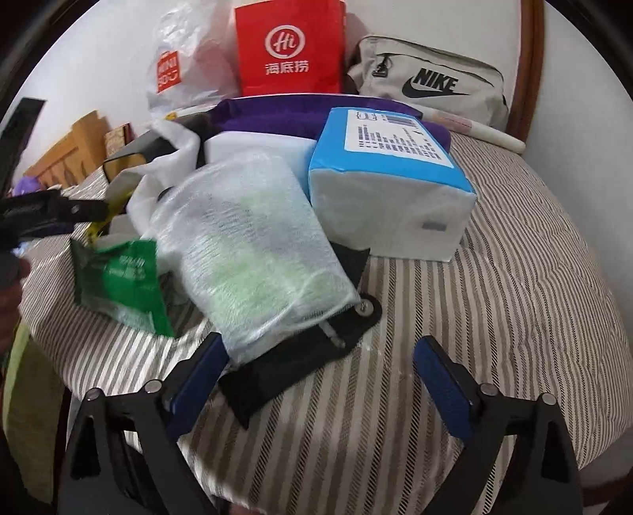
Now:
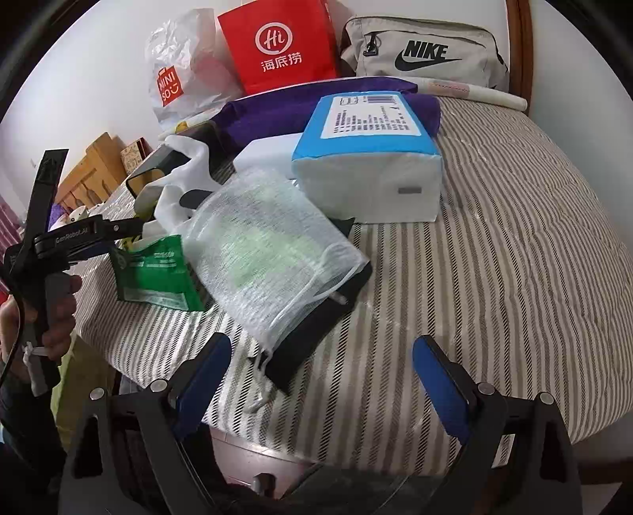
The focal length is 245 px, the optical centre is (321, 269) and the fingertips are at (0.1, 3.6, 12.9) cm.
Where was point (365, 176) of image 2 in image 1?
[392, 203]
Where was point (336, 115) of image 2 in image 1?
[356, 128]
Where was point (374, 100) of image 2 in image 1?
[393, 121]
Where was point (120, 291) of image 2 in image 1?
[78, 294]
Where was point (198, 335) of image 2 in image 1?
[166, 367]
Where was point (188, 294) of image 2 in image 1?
[157, 315]
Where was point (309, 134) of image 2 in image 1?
[327, 143]
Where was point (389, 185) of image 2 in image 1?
[415, 218]
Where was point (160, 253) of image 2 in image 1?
[128, 258]
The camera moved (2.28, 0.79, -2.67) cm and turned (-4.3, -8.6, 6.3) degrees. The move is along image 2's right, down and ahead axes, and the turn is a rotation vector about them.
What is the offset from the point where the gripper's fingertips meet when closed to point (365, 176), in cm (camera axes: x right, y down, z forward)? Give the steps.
Same point in image 1: (392, 203)
Lens distortion: small
Corrected for the turn = (392, 203) rotated by (4.3, 8.6, -6.3) degrees = (427, 168)
Parallax in x = 427 − 365 = 62 px
Pixels from centre = 427 − 321 = 106 px
Depth = (focal length × move right − pixels from centre × move ahead) / parallax = (245 × 2.28 − 106 × (-2.67)) / 62 = (558.6 − (-283.02)) / 62 = 841.62 / 62 = 13.6 cm
Right of the camera ≈ 2.6 cm
Down from the camera ≈ -5.5 cm
From the fingertips = (right, down, depth) − fingertips = (2.6, -5.5, 13.6) − (0.1, 3.6, 12.9) = (2.5, -9.1, 0.7) cm
Would closing now pinch that exact spot? no
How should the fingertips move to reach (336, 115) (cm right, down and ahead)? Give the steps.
Same point in image 1: (356, 128)
Lens distortion: large, but it has little effect on this depth
Corrected for the turn = (356, 128) rotated by (4.3, 8.6, -6.3) degrees = (379, 92)
Parallax in x = 379 − 336 = 43 px
Pixels from centre = 379 − 321 = 58 px
Depth = (focal length × move right − pixels from centre × move ahead) / parallax = (245 × 2.28 − 58 × (-2.67)) / 43 = (558.6 − (-154.86)) / 43 = 713.46 / 43 = 16.6 cm
Right of the camera ≈ 1.2 cm
Down from the camera ≈ -12.2 cm
From the fingertips = (right, down, depth) − fingertips = (1.2, -12.2, 16.6) − (0.1, 3.6, 12.9) = (1.1, -15.8, 3.7) cm
Would closing now pinch that exact spot? no
